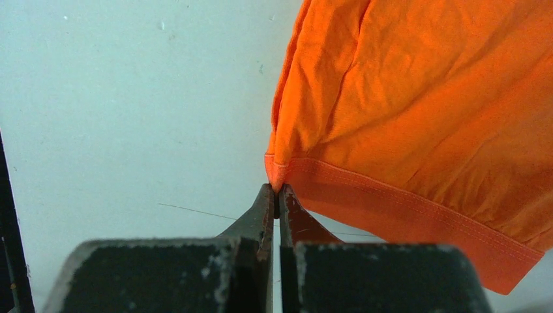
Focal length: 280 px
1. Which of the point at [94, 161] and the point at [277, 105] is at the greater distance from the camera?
The more distant is the point at [94, 161].
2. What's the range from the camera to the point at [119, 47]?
Looks like 0.141m.
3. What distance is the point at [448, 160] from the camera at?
I'd estimate 0.138m.
